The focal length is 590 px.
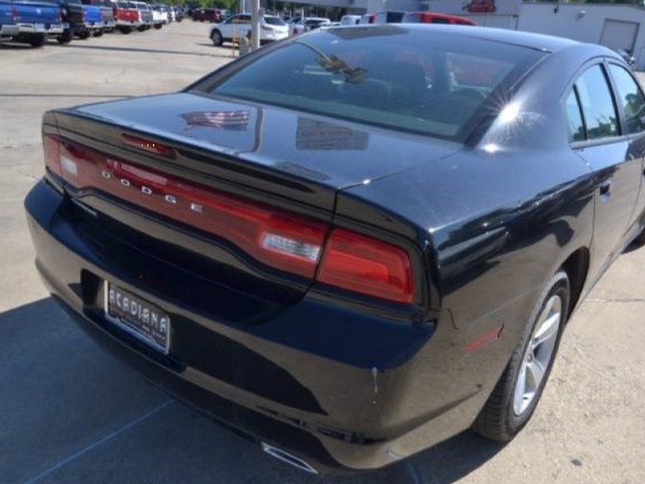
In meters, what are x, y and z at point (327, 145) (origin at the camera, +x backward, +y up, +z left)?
(-1.99, 0.32, -0.02)

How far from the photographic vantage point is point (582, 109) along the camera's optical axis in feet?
8.98

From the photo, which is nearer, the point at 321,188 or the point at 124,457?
the point at 321,188

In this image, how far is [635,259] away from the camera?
16.1 ft

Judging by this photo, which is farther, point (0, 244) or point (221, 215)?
point (0, 244)

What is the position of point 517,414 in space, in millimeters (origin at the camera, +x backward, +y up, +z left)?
(-2458, -734, -830)

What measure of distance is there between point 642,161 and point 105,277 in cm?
295

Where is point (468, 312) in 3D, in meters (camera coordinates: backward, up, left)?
(-1.74, -0.21, -0.44)

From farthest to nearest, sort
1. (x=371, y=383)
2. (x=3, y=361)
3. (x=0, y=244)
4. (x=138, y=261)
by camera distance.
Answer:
(x=0, y=244), (x=3, y=361), (x=138, y=261), (x=371, y=383)

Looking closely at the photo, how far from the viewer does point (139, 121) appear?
85.5 inches

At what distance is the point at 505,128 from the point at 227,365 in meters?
1.33

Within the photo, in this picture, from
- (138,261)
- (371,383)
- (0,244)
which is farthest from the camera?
(0,244)

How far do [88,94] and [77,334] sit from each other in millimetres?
8975

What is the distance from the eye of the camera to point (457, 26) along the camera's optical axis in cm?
321

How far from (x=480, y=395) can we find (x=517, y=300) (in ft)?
1.15

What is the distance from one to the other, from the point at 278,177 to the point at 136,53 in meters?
22.2

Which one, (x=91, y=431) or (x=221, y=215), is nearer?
(x=221, y=215)

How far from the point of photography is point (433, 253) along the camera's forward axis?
1.59 meters

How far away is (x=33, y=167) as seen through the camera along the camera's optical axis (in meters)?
6.08

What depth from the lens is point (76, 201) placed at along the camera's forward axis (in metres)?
2.40

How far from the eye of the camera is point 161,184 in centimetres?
198

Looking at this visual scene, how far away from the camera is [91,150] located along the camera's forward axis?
2260 mm

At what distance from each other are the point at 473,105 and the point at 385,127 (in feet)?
1.22
